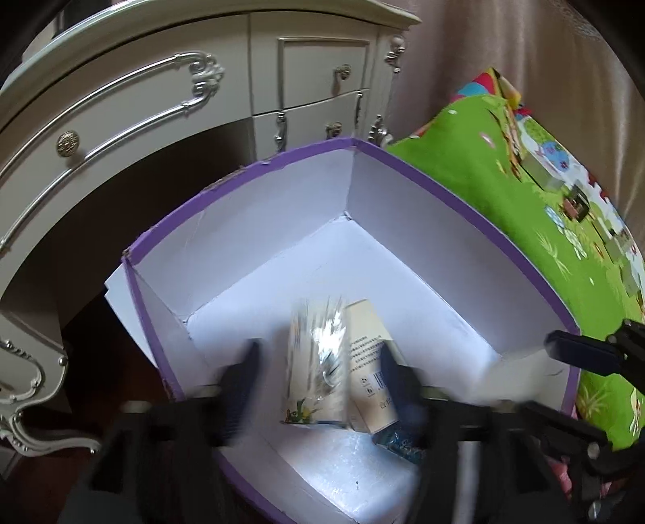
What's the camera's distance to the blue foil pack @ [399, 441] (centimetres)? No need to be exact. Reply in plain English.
Measured from the camera, the blue foil pack @ [399, 441] is 16 cm away.
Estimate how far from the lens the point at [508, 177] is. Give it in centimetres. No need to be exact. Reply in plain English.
The point at [508, 177] appears at a camera distance of 21 cm.
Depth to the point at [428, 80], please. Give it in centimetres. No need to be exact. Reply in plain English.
The distance from the camera to the point at [428, 80] is 47 cm.
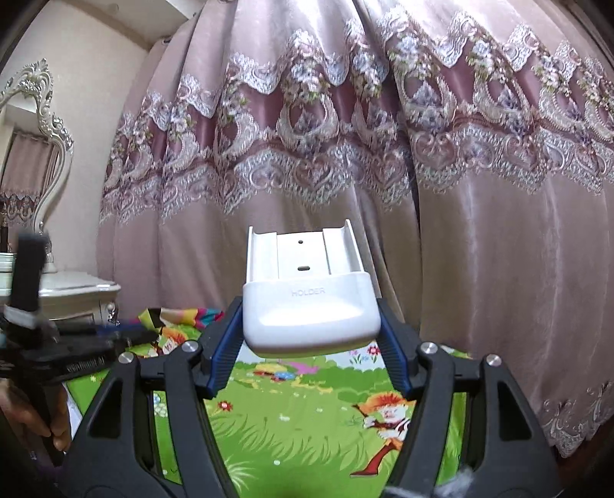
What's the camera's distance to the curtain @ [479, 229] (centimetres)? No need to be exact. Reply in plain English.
Measured from the camera, the curtain @ [479, 229] is 48 cm away.
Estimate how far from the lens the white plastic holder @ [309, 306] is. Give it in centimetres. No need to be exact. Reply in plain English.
The white plastic holder @ [309, 306] appears at a camera distance of 10 cm.
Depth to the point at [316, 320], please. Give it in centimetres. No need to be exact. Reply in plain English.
The distance from the camera to the point at [316, 320] is 9 cm.
